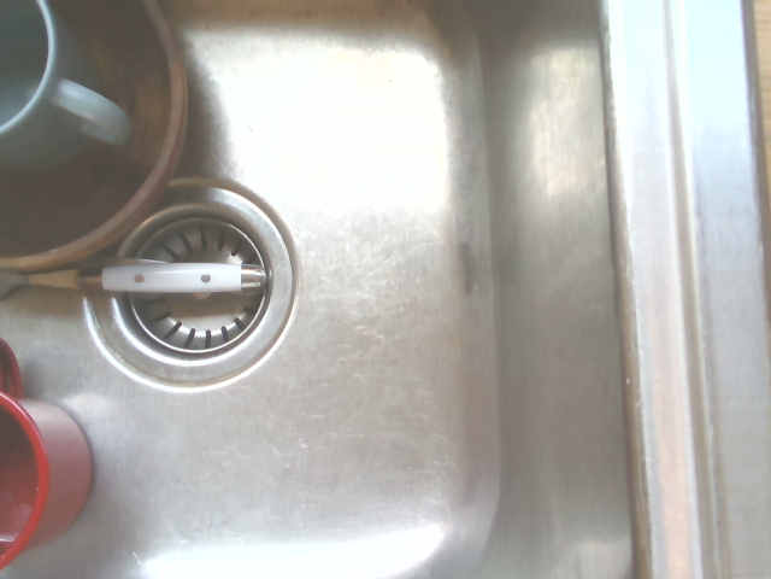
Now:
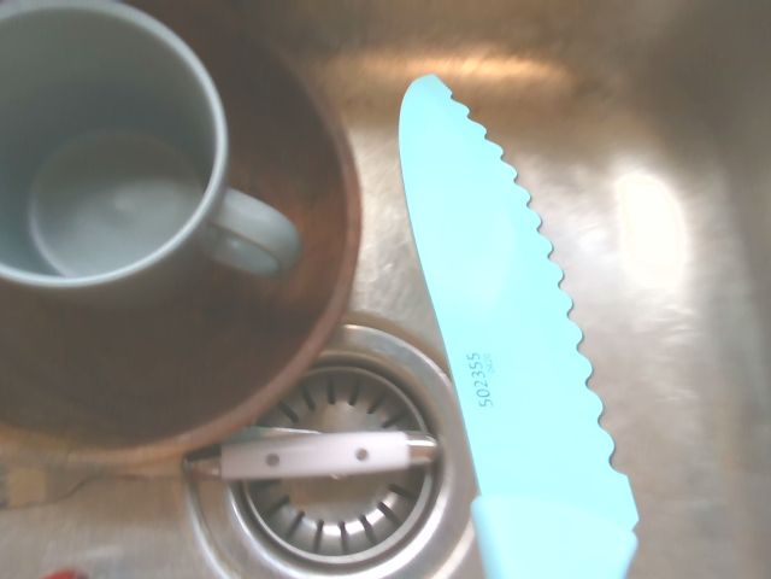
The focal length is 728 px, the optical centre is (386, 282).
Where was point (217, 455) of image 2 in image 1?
[99, 273]
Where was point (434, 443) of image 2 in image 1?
[263, 273]
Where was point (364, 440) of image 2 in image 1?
[209, 269]
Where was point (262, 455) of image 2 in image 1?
[131, 275]
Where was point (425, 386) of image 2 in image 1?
[260, 232]
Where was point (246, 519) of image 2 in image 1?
[127, 320]
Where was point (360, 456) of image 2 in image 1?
[205, 279]
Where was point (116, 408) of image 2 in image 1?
[24, 236]
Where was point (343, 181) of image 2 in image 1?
[173, 74]
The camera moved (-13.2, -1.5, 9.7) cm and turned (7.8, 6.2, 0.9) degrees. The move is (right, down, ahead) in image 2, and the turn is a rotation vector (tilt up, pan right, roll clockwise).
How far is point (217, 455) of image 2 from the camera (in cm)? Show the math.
In image 1: (99, 273)
Lens distortion: small
Corrected for the turn = (99, 273) rotated by (-7.8, -6.2, -0.9) degrees = (1, 380)
Disparity in x = 1 − 217 = -216 px
Pixels from centre = 1 − 386 = -385 px
Depth = (focal length × move right − pixels from centre × move ahead) / disparity = (728 × (-13.2) − (-385) × 9.7) / (-216) = (-9609.6 − (-3734.5)) / (-216) = -5875.1 / (-216) = 27.2 cm
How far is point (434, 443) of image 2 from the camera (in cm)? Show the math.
In image 1: (263, 273)
Lens distortion: small
Corrected for the turn = (263, 273) rotated by (-7.8, -6.2, -0.9) degrees = (179, 376)
Disparity in x = 179 − 434 = -255 px
Pixels from centre = 179 − 386 = -207 px
Depth = (focal length × move right − pixels from centre × move ahead) / disparity = (728 × (-13.2) − (-207) × 9.7) / (-255) = (-9609.6 − (-2007.9)) / (-255) = -7601.7 / (-255) = 29.8 cm
